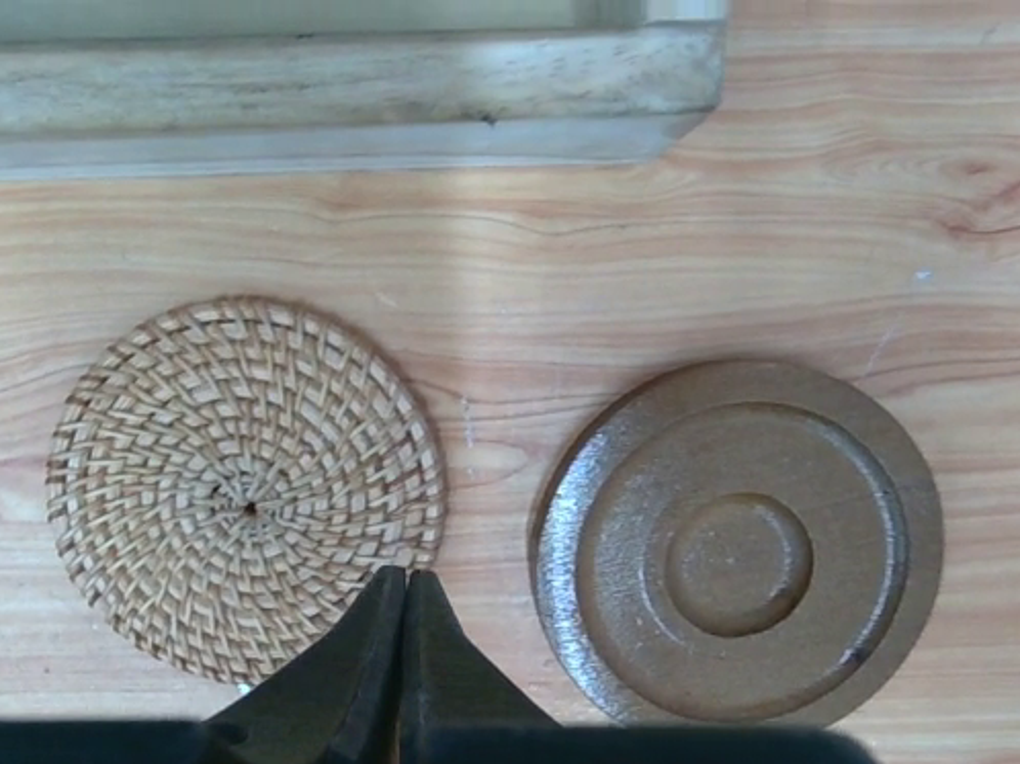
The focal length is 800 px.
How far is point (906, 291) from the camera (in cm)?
20.8
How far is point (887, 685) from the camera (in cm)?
23.1
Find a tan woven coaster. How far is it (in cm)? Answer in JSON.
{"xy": [244, 465], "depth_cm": 21.3}
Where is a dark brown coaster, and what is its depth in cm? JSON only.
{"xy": [740, 531], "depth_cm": 21.6}
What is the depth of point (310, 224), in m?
0.205
